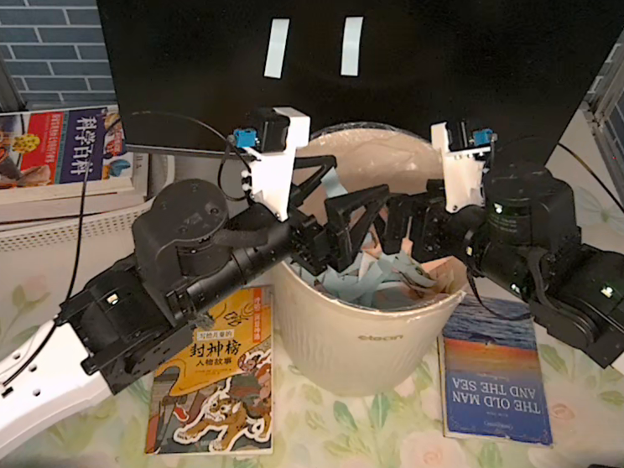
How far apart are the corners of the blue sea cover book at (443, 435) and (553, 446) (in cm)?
15.1
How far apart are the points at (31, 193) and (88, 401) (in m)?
0.577
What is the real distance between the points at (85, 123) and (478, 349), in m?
0.719
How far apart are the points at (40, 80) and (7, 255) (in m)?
0.378
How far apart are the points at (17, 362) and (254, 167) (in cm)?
23.0
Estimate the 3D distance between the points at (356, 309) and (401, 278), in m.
0.228
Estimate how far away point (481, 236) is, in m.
0.584
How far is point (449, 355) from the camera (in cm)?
88.8
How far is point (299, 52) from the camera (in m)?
0.741
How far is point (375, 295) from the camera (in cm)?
81.2
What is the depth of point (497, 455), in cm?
82.0
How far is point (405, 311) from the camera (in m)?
0.630
